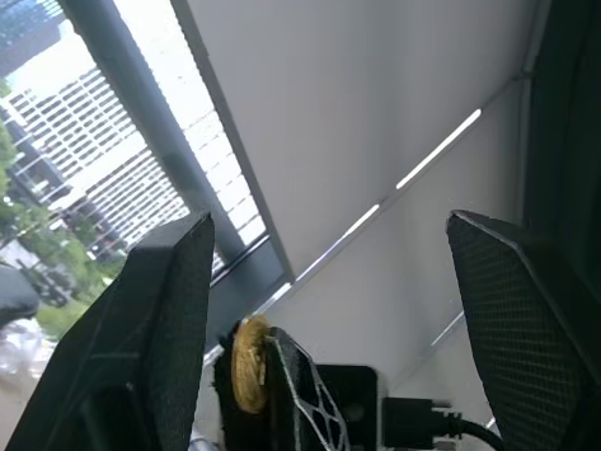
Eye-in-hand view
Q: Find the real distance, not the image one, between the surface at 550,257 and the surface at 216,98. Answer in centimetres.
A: about 114.3 centimetres
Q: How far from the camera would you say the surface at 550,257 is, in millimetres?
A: about 77 millimetres
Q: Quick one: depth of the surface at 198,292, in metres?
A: about 0.088 metres
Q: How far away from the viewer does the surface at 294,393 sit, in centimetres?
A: about 10.4 centimetres
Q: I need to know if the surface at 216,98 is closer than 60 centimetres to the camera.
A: no
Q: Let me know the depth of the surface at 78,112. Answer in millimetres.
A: about 1178 millimetres
